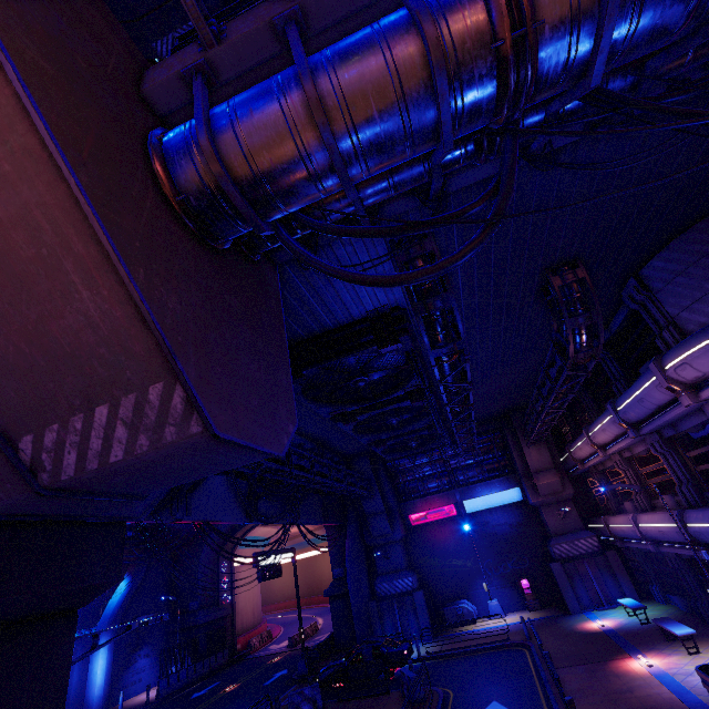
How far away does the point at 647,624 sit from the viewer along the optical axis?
17469 millimetres

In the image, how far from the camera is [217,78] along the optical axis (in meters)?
5.36

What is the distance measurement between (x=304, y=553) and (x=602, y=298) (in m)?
70.1

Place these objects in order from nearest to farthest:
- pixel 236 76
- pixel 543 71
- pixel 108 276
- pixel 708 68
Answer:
1. pixel 108 276
2. pixel 543 71
3. pixel 236 76
4. pixel 708 68

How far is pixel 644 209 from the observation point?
1041cm

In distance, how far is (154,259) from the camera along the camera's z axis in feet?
14.3

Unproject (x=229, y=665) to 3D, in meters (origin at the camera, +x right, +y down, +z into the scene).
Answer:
(-10.91, 27.21, 31.05)

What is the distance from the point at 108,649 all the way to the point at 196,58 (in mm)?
37391

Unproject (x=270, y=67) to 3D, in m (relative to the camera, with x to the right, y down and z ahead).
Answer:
(-1.28, -4.41, 5.43)

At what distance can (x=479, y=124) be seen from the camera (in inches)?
202

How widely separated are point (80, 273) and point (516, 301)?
13.2 metres

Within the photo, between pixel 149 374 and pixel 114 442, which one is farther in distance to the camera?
pixel 114 442

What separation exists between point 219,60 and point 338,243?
4473 millimetres

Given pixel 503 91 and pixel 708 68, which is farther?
pixel 708 68

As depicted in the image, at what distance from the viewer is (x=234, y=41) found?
5035mm

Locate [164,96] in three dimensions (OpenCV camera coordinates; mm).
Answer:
(-2908, -3942, 5426)

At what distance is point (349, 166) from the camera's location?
202 inches

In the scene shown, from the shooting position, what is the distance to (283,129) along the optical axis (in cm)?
471

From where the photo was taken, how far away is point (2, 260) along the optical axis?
156 inches

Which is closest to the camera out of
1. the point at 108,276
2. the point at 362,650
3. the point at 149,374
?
the point at 108,276

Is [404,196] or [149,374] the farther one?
[404,196]

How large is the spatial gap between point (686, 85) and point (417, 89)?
135 inches

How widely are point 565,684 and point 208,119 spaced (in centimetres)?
2061
